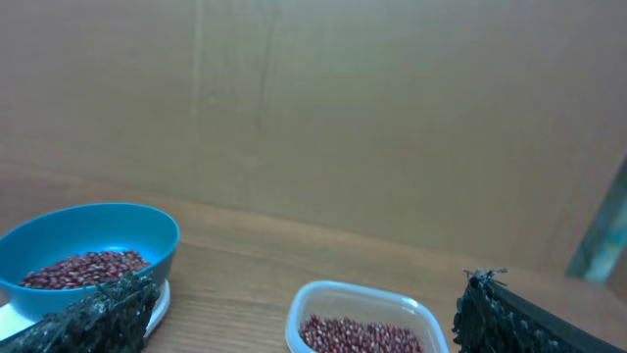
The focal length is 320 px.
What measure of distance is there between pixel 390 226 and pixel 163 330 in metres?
0.447

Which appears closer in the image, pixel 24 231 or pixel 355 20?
pixel 24 231

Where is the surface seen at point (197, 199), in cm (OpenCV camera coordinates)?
(-24.7, 5.4, 69.2)

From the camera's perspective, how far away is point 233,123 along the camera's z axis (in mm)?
634

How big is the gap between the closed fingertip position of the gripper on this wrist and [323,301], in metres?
0.303

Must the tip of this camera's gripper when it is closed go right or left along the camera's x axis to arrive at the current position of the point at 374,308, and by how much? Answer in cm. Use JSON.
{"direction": "right", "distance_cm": 7.6}

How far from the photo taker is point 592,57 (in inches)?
20.55

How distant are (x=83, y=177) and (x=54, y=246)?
405 mm

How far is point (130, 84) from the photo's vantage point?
639 mm

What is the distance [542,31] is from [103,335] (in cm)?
68.0

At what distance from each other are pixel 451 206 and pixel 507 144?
152mm

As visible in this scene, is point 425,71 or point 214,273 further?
point 425,71

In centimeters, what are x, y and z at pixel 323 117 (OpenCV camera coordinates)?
(2.5, -11.0, 60.8)

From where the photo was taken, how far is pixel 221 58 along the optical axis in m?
0.602

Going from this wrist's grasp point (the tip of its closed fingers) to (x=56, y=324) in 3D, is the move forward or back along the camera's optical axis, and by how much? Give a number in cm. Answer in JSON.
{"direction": "back", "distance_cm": 3.4}

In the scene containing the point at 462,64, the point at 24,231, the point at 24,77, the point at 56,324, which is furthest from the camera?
the point at 24,77

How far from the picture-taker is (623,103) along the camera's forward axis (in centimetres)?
53.5

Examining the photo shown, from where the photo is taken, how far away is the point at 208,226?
0.599 metres

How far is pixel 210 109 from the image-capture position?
0.632m

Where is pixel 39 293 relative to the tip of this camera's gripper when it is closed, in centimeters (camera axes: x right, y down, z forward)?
(-22.5, 6.4, 16.7)

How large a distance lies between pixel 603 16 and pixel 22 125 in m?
1.133

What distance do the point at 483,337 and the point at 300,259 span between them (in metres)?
0.471

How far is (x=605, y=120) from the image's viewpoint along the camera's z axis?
545mm

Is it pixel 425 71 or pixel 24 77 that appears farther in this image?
pixel 24 77

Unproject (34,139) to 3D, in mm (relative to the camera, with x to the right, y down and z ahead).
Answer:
(-617, -79, 703)

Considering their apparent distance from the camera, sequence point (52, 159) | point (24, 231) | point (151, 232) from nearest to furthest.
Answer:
point (24, 231), point (151, 232), point (52, 159)

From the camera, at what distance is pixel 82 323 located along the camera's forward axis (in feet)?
0.215
